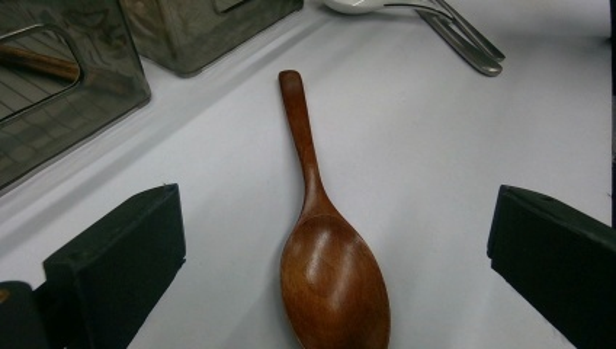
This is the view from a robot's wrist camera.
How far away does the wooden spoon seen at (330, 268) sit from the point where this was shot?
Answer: around 5.1 inches
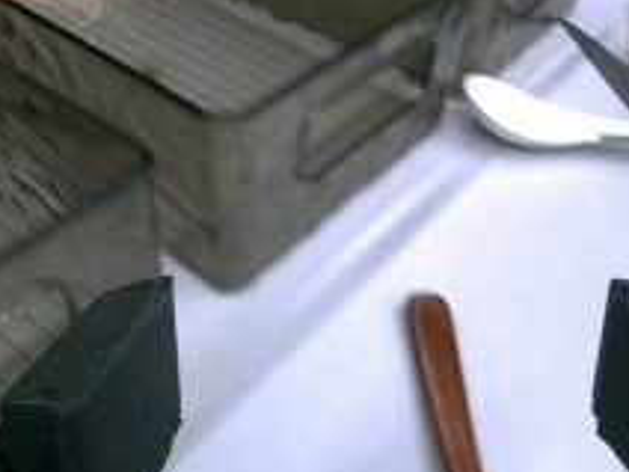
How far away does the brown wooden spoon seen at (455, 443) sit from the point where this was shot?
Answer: around 7.5 inches
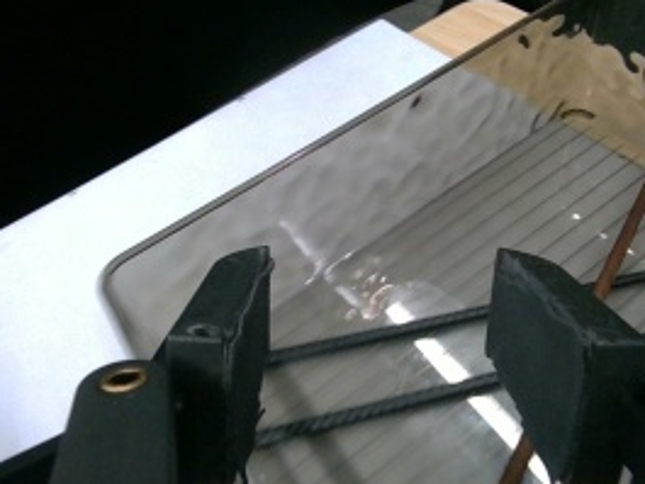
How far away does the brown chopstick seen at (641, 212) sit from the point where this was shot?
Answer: around 9.6 inches
